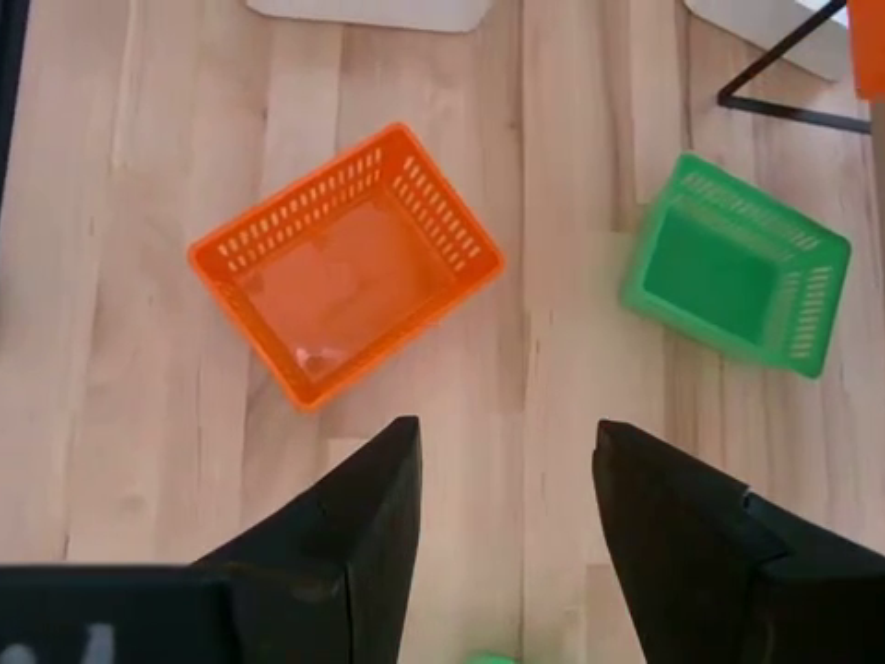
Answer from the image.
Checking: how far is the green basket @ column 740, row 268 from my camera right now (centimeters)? 47.6 centimeters
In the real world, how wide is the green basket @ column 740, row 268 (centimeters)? 14.9 centimeters
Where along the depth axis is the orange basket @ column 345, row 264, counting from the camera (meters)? 0.400 meters
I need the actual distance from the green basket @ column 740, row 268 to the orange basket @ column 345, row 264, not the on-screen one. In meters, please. 0.309 meters
